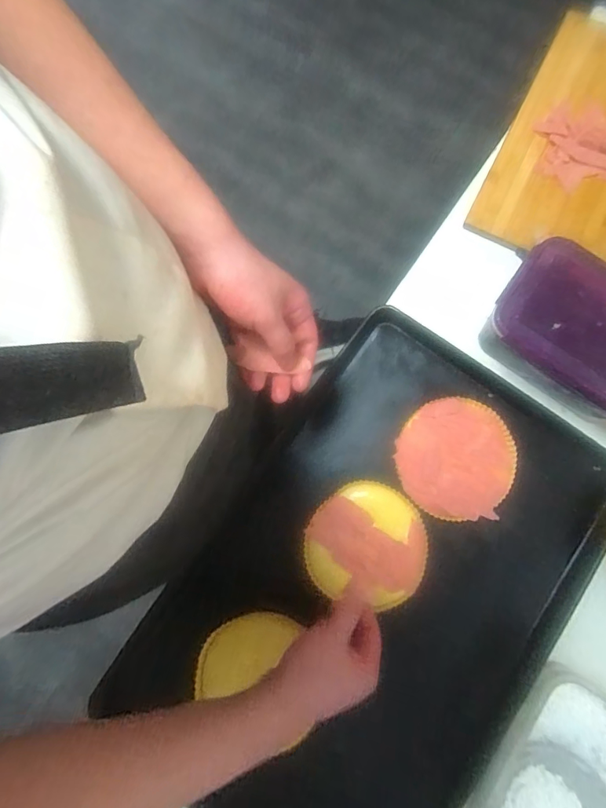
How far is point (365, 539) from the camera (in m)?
0.572
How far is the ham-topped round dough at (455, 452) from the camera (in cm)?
60.1
